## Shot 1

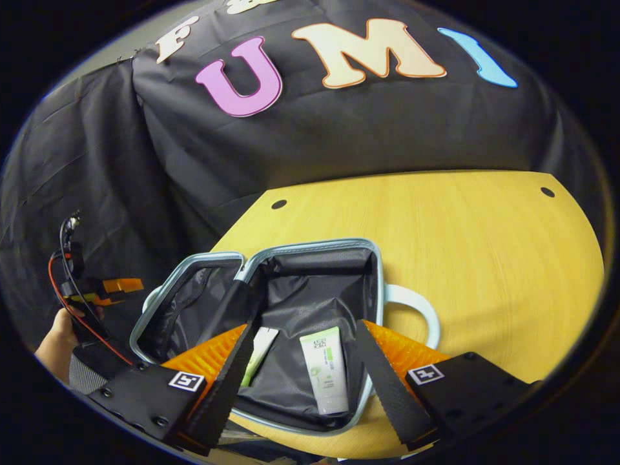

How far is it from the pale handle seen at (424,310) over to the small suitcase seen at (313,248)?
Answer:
0.213 meters
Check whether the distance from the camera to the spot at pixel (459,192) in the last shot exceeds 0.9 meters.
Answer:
No
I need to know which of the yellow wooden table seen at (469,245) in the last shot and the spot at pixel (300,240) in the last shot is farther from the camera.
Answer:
The spot at pixel (300,240) in the last shot
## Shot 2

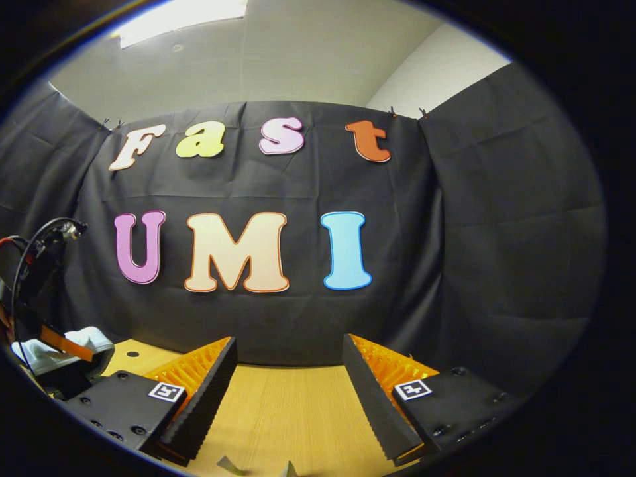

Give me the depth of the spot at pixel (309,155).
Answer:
0.808 meters
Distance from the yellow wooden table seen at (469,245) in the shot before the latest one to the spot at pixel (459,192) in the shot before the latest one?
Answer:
0.221 meters
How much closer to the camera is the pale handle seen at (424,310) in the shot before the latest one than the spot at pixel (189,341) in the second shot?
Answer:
0.355 meters
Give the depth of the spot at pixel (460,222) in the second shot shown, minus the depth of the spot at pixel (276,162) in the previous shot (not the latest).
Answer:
0.129 meters
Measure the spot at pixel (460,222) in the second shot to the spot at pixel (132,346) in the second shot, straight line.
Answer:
1.499 meters
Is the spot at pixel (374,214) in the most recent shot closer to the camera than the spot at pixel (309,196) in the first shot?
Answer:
No
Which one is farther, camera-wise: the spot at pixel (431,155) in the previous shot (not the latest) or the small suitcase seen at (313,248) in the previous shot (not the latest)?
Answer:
The spot at pixel (431,155) in the previous shot (not the latest)
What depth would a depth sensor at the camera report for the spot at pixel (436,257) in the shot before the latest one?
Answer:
0.335 meters
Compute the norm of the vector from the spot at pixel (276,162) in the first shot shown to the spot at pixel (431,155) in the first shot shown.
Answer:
0.504 meters
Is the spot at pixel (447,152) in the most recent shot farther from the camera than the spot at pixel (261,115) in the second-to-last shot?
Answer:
Yes
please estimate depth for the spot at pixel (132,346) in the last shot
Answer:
0.495 meters
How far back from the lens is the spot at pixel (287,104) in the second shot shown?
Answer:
0.860 meters
